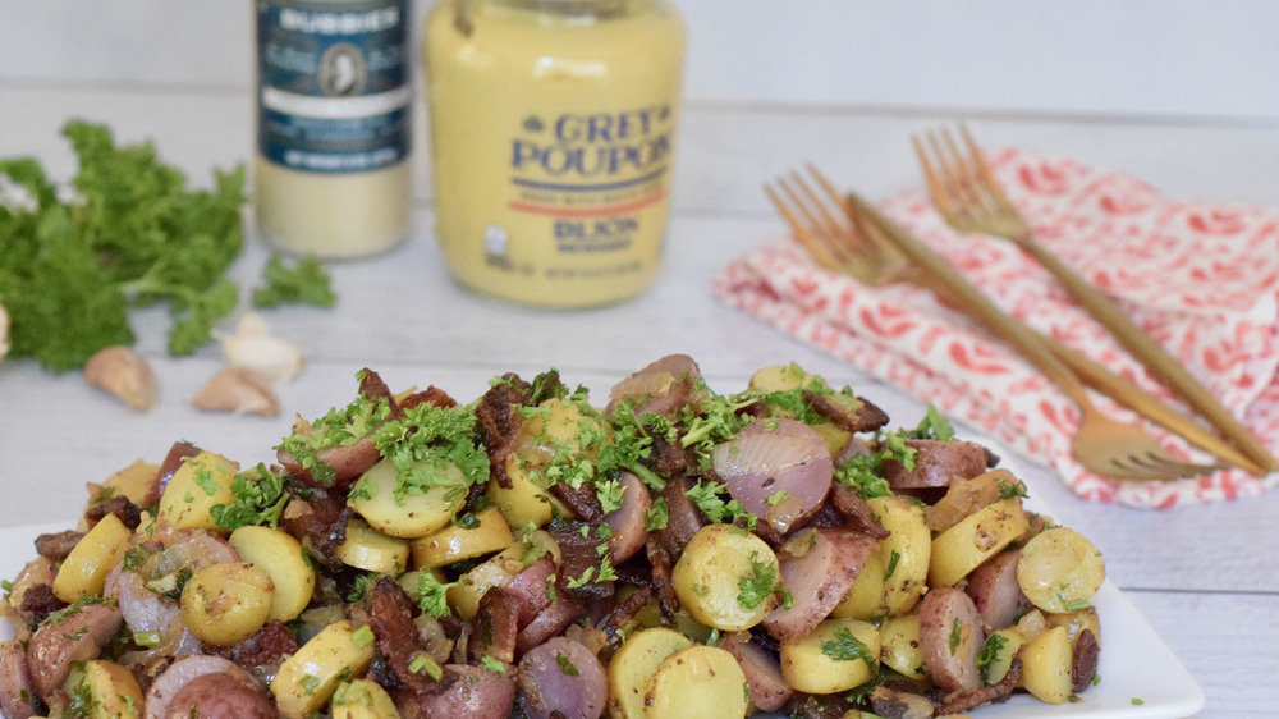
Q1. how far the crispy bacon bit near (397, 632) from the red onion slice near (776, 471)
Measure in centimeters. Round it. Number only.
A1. 11

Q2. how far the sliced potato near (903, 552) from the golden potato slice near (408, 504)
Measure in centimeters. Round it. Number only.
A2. 13

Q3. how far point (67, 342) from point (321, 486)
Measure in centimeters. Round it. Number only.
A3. 29

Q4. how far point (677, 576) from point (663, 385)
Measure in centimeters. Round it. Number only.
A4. 7

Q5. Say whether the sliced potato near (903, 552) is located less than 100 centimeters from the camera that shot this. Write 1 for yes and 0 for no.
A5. 1

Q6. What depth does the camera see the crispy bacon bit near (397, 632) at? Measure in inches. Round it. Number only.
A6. 21

